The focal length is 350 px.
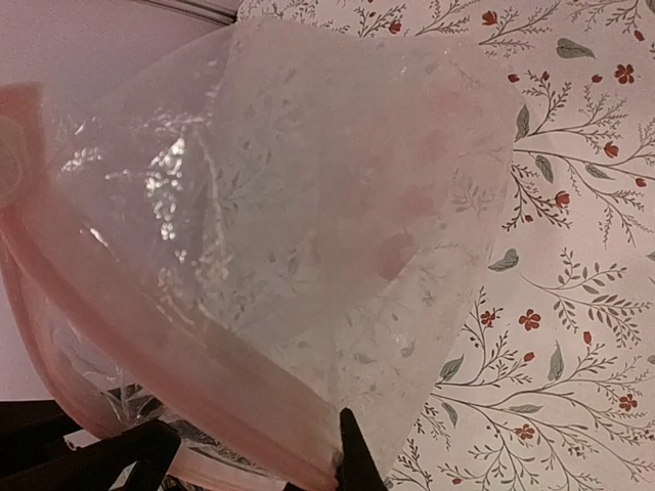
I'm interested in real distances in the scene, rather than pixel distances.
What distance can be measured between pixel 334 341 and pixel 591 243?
212 mm

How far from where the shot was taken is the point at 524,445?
224 mm

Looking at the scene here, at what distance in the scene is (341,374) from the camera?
275 mm

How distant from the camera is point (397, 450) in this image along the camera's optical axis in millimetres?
310

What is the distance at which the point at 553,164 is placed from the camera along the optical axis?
216 mm

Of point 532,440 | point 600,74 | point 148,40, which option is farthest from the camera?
point 148,40

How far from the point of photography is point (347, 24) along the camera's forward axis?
35.9cm

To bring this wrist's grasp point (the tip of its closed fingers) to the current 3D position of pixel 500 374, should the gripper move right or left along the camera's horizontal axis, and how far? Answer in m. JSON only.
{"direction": "right", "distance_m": 0.137}

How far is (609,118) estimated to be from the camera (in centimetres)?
18.1

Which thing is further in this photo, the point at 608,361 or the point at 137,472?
the point at 608,361

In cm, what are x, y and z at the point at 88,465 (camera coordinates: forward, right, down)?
(7.9, -7.9, 7.3)

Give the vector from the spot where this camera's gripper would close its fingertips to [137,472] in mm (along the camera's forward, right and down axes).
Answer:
(5, -73, 34)

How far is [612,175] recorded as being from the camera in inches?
7.24

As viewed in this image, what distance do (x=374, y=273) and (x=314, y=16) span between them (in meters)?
0.353

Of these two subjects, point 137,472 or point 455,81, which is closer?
point 137,472

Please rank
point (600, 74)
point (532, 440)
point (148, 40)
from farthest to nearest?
1. point (148, 40)
2. point (532, 440)
3. point (600, 74)

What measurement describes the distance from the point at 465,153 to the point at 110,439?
29.2 cm

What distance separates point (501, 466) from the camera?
0.771 feet

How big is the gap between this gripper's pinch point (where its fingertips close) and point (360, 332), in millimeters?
188

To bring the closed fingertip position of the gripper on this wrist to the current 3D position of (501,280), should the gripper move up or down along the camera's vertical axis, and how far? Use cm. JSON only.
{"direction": "up", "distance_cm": 2.3}

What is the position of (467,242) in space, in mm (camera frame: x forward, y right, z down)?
(266, 111, -1)

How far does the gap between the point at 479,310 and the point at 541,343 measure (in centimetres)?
5.9

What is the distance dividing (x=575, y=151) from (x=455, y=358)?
19.3cm

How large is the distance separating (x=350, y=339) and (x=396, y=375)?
55 mm

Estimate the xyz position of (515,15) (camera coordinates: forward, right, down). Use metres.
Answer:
(0.222, 0.157, -0.192)

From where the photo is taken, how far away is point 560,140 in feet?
0.691

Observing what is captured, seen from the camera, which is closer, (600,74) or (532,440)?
(600,74)
